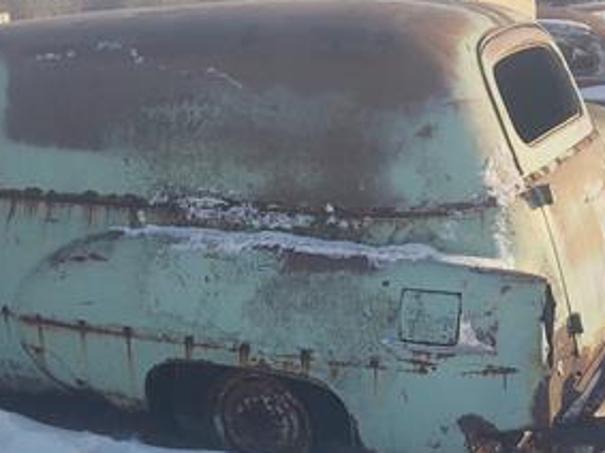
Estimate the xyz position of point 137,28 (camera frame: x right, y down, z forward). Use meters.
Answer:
(-0.71, -0.85, 4.33)

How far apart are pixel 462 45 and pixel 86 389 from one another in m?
2.09

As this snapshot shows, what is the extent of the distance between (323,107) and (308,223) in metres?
0.44

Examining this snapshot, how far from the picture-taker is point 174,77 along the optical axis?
4.08 meters

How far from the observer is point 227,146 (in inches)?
156

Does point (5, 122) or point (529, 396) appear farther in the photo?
point (5, 122)

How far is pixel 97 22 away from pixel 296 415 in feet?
6.49

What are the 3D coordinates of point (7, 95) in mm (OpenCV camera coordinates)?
(-1295, -581, 4328)

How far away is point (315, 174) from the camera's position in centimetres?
386

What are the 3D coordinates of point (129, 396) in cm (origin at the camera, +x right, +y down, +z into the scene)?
(-73, 72, 413)

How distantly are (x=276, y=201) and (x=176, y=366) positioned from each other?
0.82 metres

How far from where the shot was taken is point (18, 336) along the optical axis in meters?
4.26

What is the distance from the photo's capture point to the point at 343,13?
419cm

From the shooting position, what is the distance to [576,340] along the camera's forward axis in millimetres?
3848

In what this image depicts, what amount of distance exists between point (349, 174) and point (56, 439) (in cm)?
164

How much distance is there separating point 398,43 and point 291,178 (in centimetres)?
65

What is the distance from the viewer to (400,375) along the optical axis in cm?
366

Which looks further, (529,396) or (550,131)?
(550,131)

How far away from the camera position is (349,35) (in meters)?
3.99

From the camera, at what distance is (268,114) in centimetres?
394
